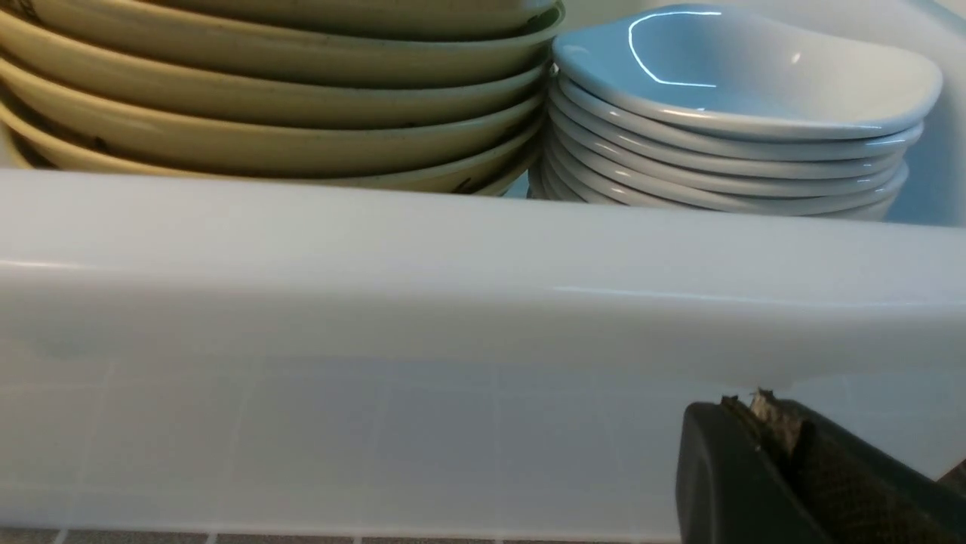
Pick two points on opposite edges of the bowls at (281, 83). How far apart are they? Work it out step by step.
True size ≈ 14.9 cm
Opposite edges: (14, 58), (508, 105)
Size in pixels = √((508 − 14)² + (105 − 58)²) = 496 px
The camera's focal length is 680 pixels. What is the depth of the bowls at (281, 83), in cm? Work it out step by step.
Depth = focal length × true size / size in pixels = 680 × 14.9 / 496 = 20.4 cm
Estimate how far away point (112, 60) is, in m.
0.182
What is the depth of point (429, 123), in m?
0.215
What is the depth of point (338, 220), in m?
0.128
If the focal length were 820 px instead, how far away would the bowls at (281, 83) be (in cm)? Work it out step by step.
Depth = focal length × true size / size in pixels = 820 × 14.9 / 496 = 24.6 cm
